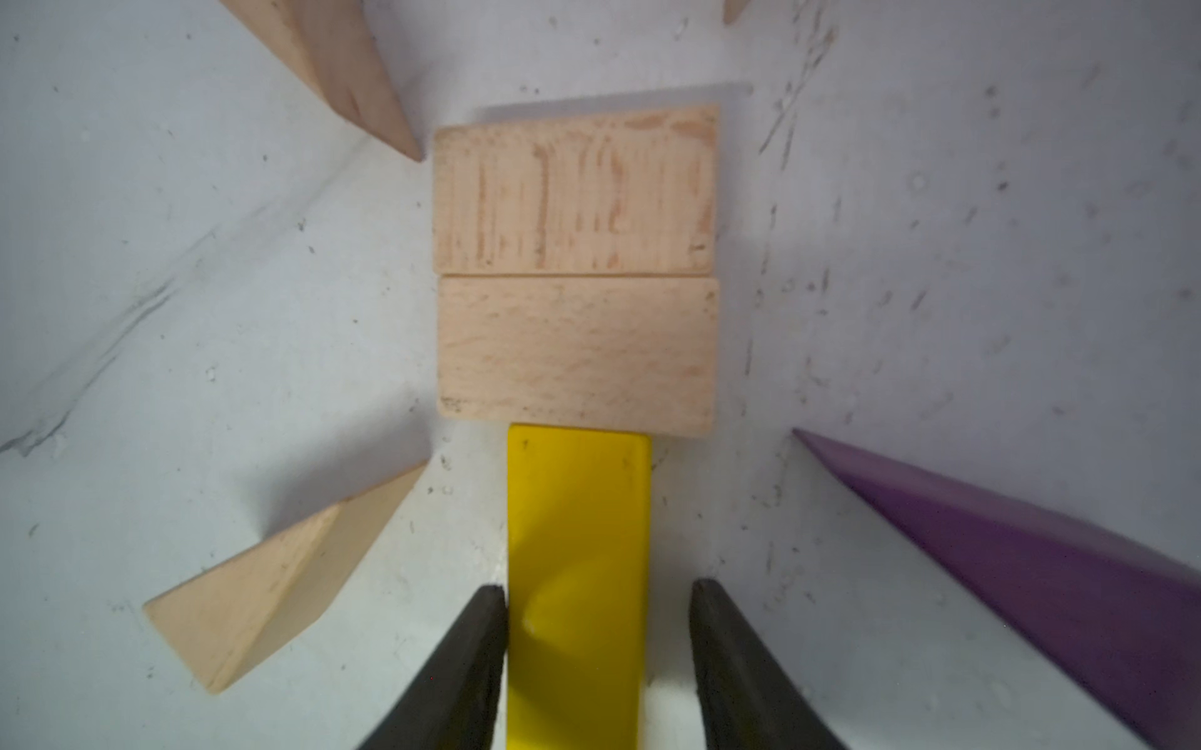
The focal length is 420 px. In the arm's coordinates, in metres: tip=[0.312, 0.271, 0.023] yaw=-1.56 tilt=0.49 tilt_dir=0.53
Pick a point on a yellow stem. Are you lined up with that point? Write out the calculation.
Yellow stem: at (578, 520)
Where the gripper would land: (596, 609)
Error right in the picture ~ -0.003 m
Error up in the picture ~ 0.020 m
Picture right, in the arm's axes = (cos(yaw), sin(yaw)) = (cos(-1.56), sin(-1.56)) = (0.011, -1.000)
Picture up, in the arm's axes = (-sin(yaw), cos(yaw)) = (1.000, 0.011)
Move = error right * picture right + error up * picture up = -0.003 * (0.011, -1.000) + 0.020 * (1.000, 0.011) = (0.020, 0.003) m
Goal = tip + move = (0.312, 0.271) + (0.020, 0.003) = (0.332, 0.274) m
Length of the move = sqrt(0.020**2 + 0.003**2) = 0.02022 m
Lined up (within 0.02 m)? 0.02022 >= 0.02, so no
